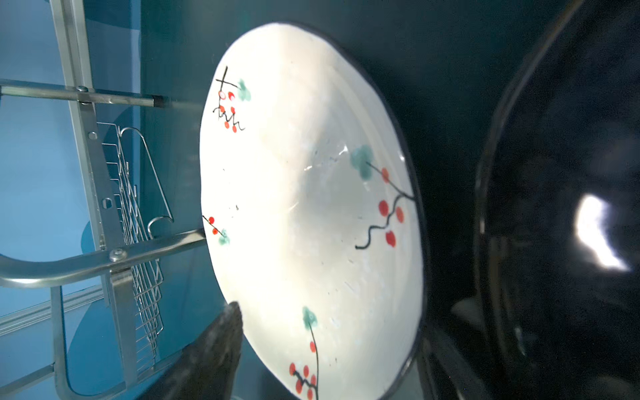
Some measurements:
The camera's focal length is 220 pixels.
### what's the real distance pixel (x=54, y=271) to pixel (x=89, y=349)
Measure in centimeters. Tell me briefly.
Estimated: 79.3 centimetres.

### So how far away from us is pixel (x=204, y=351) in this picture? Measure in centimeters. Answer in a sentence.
It's roughly 6.7 centimetres from the lens.

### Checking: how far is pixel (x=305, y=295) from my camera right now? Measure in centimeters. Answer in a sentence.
It's roughly 13.6 centimetres from the lens.

